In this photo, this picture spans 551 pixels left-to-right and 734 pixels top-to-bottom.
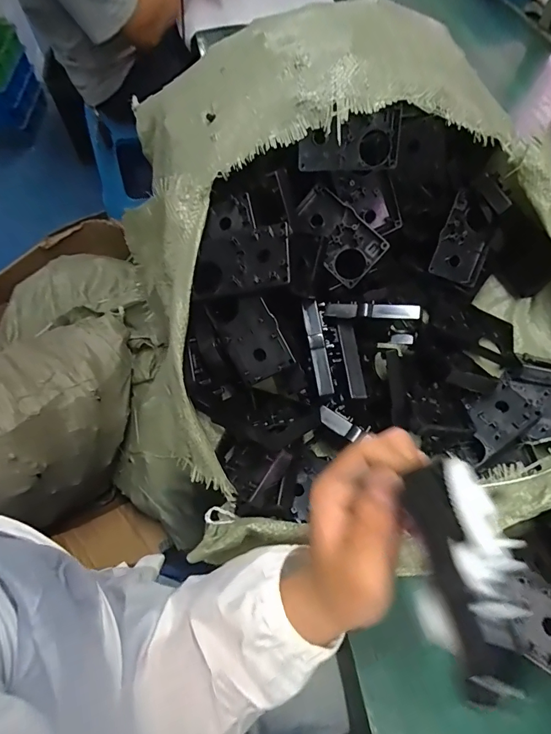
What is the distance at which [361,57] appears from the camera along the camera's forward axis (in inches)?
15.73

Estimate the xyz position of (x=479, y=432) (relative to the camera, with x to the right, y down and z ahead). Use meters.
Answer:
(0.203, 0.065, 0.407)

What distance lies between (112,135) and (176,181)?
138.4 centimetres

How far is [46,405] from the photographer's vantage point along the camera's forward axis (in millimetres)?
697

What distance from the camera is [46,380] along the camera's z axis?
71.5 centimetres

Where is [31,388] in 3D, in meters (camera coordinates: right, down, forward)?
(-0.416, 0.037, 0.699)

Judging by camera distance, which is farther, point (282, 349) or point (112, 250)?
point (112, 250)

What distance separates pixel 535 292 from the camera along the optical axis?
1.659 feet

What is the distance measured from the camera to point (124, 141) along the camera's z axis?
4.756ft

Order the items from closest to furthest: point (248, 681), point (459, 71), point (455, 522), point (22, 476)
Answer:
point (455, 522) → point (248, 681) → point (459, 71) → point (22, 476)

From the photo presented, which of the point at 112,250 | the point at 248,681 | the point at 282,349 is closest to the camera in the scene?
the point at 248,681

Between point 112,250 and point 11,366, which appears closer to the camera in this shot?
point 11,366

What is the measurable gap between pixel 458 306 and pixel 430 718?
41.1 centimetres

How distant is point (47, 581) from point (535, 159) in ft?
1.817

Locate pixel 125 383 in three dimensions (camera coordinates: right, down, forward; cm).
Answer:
(-29.3, 3.2, 79.9)

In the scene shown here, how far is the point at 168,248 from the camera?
16.53 inches

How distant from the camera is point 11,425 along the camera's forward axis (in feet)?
2.111

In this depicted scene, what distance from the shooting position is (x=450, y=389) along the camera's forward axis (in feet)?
1.403

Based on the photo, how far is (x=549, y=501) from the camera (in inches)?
13.99

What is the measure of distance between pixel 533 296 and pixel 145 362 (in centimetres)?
69.9

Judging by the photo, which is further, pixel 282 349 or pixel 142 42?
pixel 142 42

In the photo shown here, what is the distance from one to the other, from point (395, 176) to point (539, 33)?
987 mm

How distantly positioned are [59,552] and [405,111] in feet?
1.646
